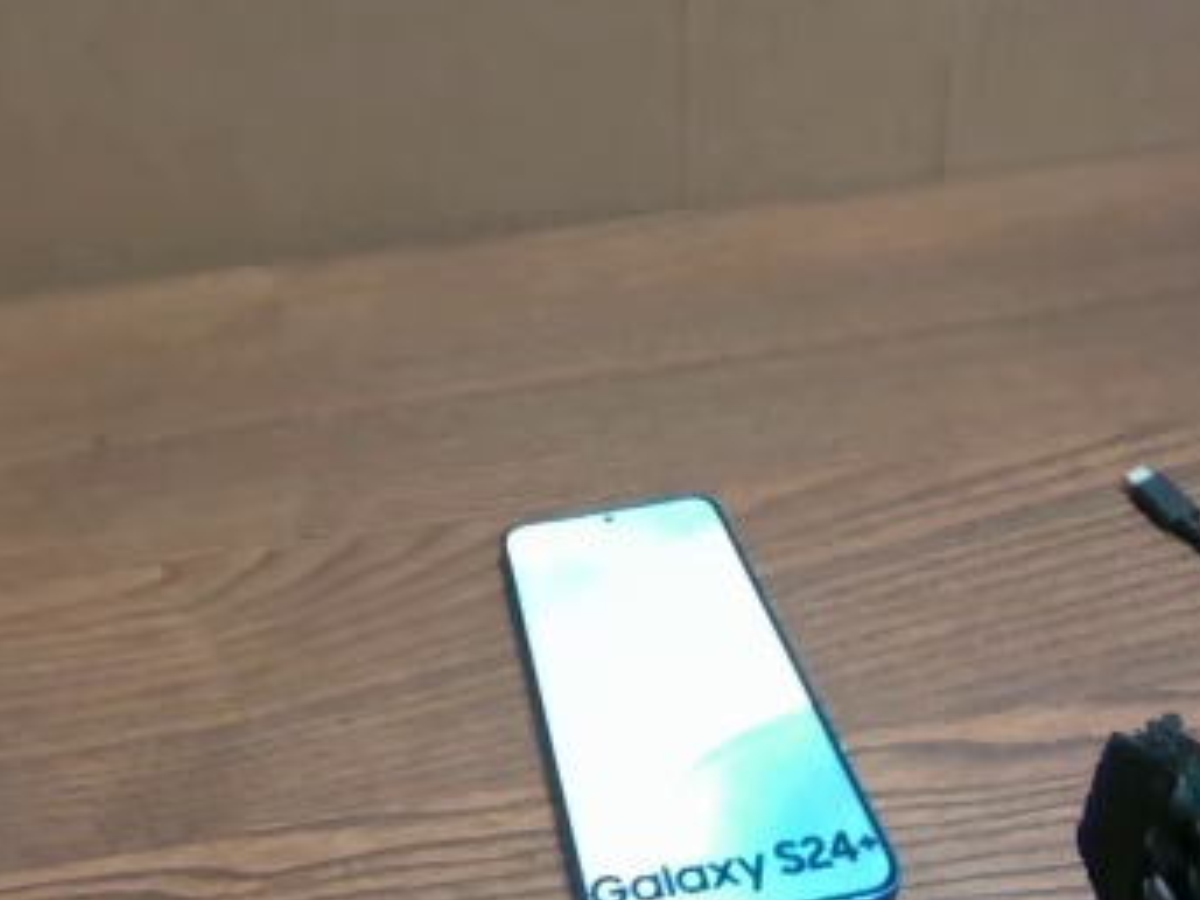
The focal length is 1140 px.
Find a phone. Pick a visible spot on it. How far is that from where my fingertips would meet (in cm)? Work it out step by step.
Where the fingertips would meet: pixel (490, 798), depth ≈ 9.5 cm
Phone: pixel (725, 842), depth ≈ 27.4 cm
Ahead = object depth − fingertip depth = 27.4 − 9.5 = 17.9 cm
Right of the fingertips ≈ 5.5 cm
Down from the fingertips ≈ 7.4 cm
Straight-line distance = √(ahead² + right² + down²) = √(17.9² + 5.5² + 7.4²) = 20.1 cm
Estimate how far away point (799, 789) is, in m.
0.285
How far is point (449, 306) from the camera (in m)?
0.556
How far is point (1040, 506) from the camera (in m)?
0.385
